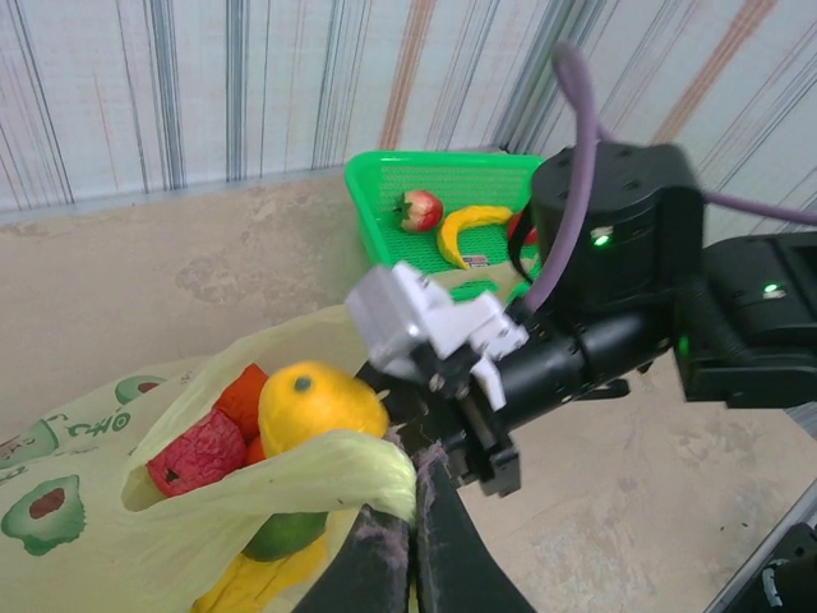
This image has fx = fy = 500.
Operator: Width of the red fruit at (421, 207) please.
Robot: Approx. 6.5 cm
Operator: distance from the red fruit at (421, 207) to the curved yellow banana at (478, 216)?
Robot: Approx. 10.5 cm
